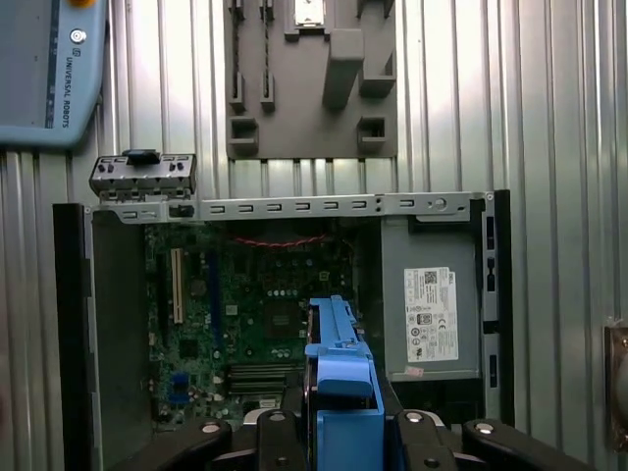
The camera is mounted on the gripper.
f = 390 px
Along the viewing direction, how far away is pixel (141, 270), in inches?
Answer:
That's 17.4 inches.
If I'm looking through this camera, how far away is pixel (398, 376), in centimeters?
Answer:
Somewhere near 32.0 centimeters.
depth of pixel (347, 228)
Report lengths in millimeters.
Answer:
The depth is 458 millimeters.
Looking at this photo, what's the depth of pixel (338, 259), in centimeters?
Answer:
The camera is 45.8 centimeters from pixel (338, 259).
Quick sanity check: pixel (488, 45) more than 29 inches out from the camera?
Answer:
no
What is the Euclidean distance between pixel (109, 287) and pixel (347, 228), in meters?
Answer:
Roughly 0.256 meters.
